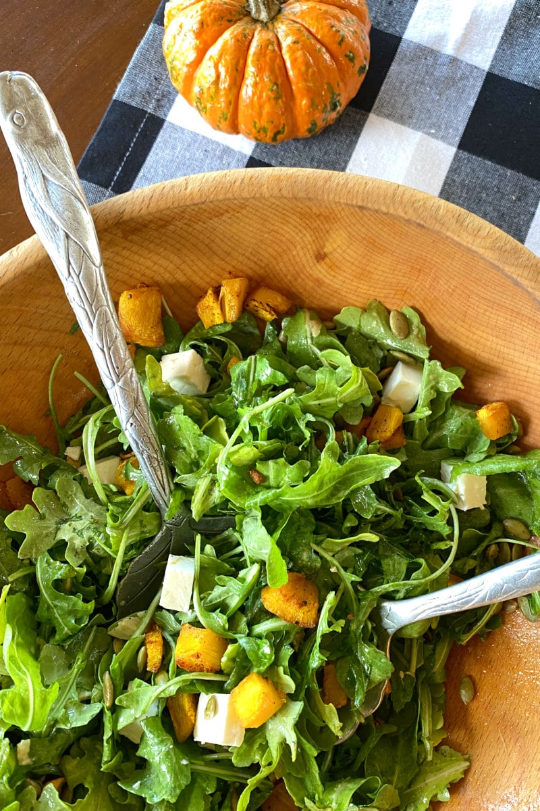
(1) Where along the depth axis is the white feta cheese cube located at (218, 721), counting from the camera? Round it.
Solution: ~15 inches
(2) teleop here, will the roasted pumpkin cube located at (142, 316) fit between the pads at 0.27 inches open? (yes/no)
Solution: no
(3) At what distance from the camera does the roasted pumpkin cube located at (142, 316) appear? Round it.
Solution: ~16 inches
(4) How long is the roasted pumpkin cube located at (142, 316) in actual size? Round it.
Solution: ~1 inch
